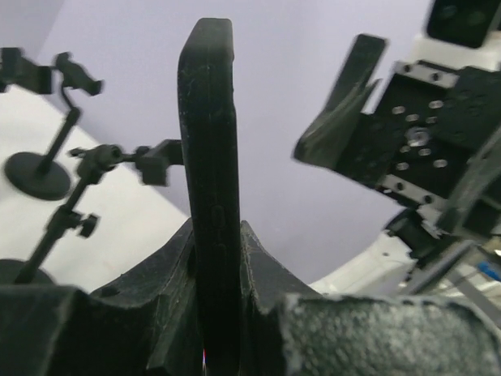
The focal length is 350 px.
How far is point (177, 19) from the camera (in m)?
0.772
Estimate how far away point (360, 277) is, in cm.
53.8
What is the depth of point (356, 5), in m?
0.701
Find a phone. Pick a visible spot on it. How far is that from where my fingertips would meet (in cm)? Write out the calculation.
Where the fingertips would meet: pixel (222, 224), depth: about 14.9 cm
Phone: pixel (209, 149), depth: about 7.7 cm
Ahead = object depth - fingertip depth = 7.7 - 14.9 = -7.2 cm
Right of the fingertips: about 0.0 cm
Down from the fingertips: about -2.4 cm
Total distance = sqrt(ahead^2 + right^2 + down^2) = sqrt((-7.2)^2 + 0.0^2 + (-2.4)^2) = 7.6 cm
